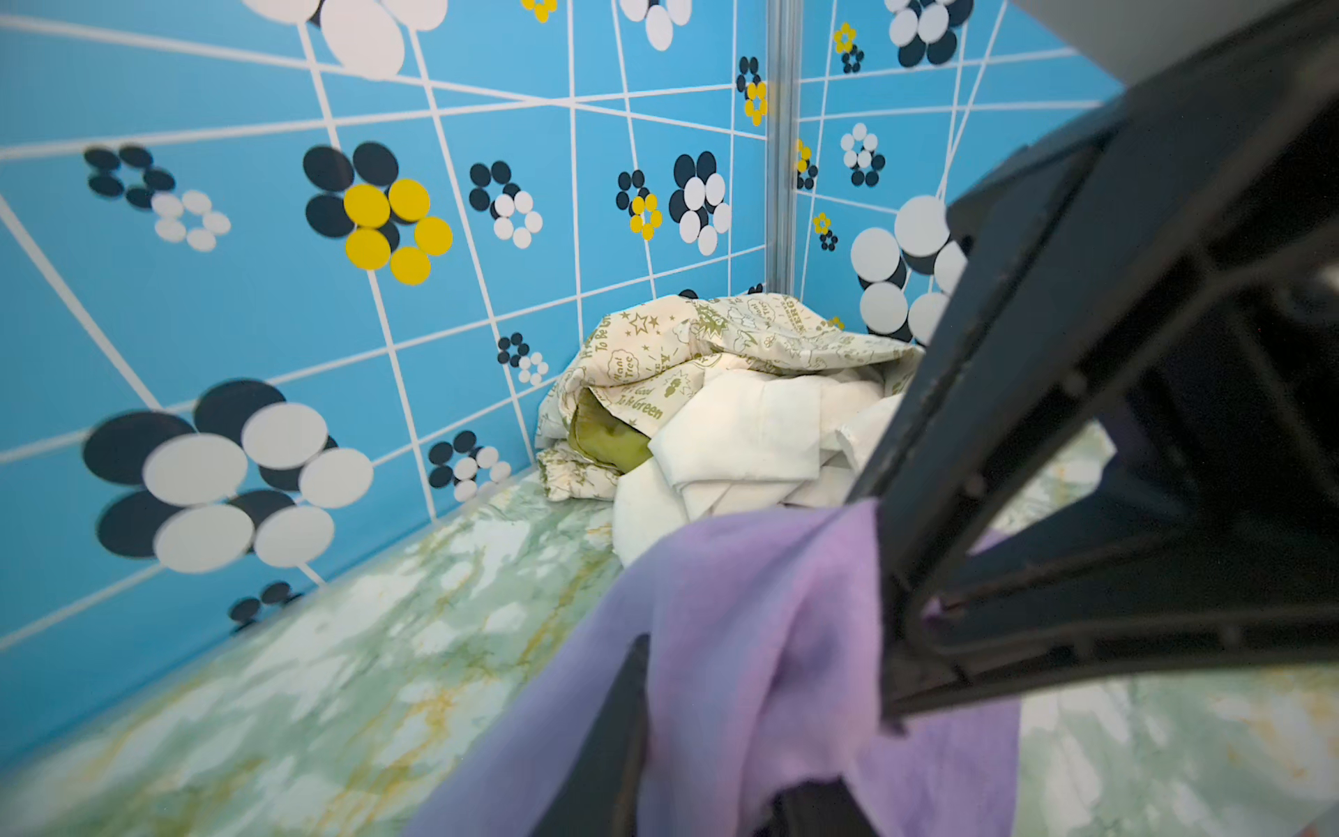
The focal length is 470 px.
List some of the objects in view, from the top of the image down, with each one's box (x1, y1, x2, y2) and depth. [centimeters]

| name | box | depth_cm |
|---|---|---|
| beige printed cloth | [536, 294, 923, 500] | 53.6 |
| white cloth | [818, 367, 884, 438] | 45.8 |
| white cloth | [649, 370, 821, 490] | 44.9 |
| white cloth | [612, 457, 689, 567] | 42.1 |
| white cloth | [679, 481, 805, 520] | 41.9 |

